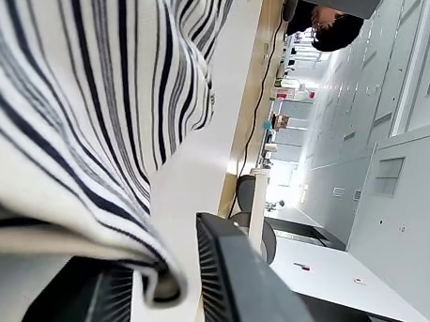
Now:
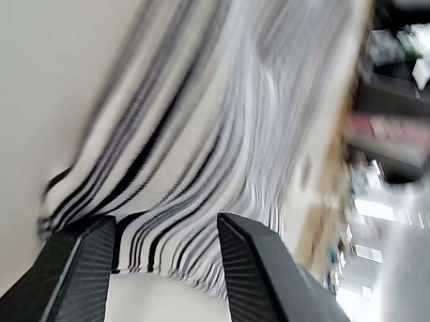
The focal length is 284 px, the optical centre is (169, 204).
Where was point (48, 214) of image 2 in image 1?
moved
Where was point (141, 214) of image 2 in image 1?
moved
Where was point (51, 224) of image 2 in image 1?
moved
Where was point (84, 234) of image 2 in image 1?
on the gripper
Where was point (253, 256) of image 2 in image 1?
on the gripper
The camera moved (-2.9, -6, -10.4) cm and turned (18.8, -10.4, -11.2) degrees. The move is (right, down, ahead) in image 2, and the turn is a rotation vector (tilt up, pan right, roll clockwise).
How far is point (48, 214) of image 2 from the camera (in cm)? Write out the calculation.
Match in image 1: it moved, so can't triangulate
Depth by eye ≈ 8.2 cm
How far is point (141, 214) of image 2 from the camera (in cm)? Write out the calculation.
Match in image 1: it moved, so can't triangulate
Depth by eye ≈ 10.0 cm
